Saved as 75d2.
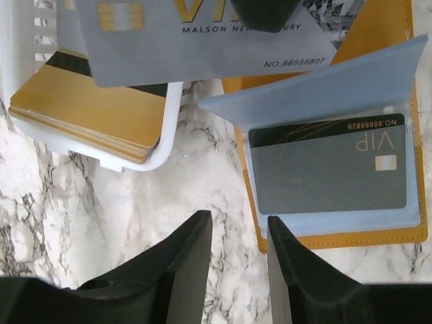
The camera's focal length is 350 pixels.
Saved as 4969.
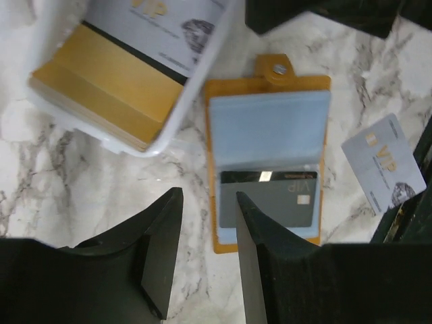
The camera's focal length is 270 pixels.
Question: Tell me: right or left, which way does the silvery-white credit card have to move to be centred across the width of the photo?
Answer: left

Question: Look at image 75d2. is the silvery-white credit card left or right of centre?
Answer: right

